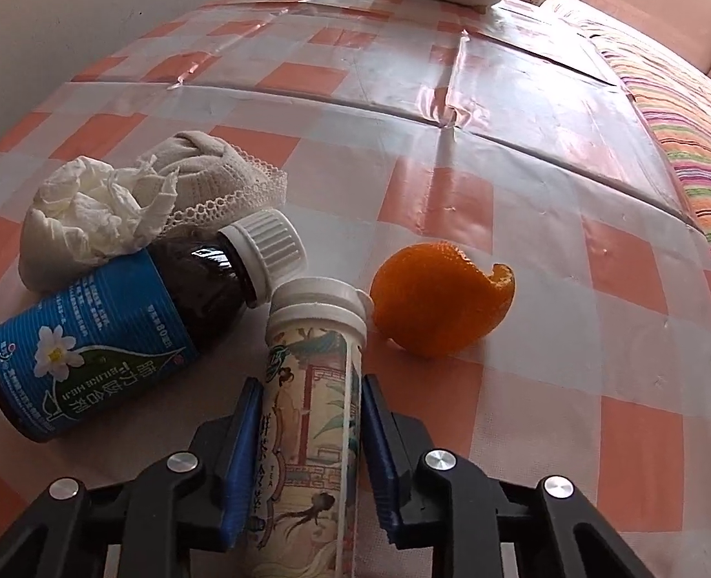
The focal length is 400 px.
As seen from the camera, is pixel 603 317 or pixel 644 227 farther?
pixel 644 227

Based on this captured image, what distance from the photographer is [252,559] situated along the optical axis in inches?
3.16

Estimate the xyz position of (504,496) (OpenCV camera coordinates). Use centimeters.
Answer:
(3.4, 4.6, 7.5)

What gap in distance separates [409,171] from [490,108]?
11.7cm

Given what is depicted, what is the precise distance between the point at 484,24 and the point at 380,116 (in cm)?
33.6

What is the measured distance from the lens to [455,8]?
0.451 meters

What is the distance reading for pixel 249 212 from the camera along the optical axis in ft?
0.453

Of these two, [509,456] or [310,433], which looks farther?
[509,456]

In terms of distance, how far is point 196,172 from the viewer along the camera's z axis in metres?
0.130

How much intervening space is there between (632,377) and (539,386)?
0.054m

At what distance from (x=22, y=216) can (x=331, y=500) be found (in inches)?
8.69

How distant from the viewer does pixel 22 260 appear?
105mm

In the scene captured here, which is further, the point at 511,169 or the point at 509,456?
the point at 511,169

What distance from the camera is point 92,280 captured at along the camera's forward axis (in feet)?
0.324

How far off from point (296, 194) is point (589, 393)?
16.0 centimetres

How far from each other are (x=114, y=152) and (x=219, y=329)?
0.543ft

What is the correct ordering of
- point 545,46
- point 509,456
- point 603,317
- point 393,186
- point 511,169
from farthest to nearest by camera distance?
point 545,46 → point 511,169 → point 393,186 → point 603,317 → point 509,456

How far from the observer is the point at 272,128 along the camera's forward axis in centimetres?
22.1

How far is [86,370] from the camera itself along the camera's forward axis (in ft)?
0.304

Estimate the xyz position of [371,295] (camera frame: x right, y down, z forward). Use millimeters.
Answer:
(6, 2, 144)

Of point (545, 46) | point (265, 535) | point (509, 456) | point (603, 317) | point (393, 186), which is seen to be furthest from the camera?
point (545, 46)

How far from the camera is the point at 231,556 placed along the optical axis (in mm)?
95

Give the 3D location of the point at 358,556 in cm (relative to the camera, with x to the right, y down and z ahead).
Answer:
(0.3, 8.0, 10.0)
